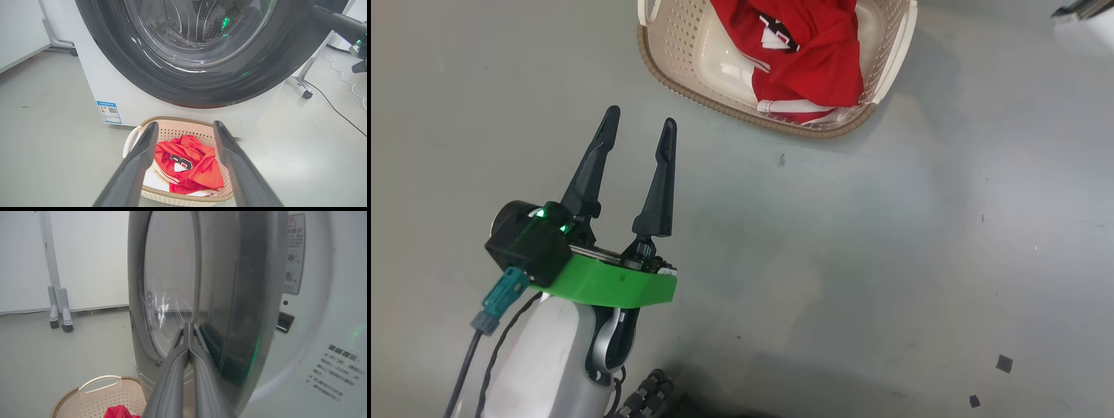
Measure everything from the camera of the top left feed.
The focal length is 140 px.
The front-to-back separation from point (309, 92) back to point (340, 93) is fifteen centimetres.
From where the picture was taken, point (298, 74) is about ninety-six centimetres away.
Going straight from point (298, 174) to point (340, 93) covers one hundred one centimetres.
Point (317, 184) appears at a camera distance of forty-eight centimetres.
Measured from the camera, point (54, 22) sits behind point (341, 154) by fifteen centimetres.
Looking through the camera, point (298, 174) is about fifty centimetres away.
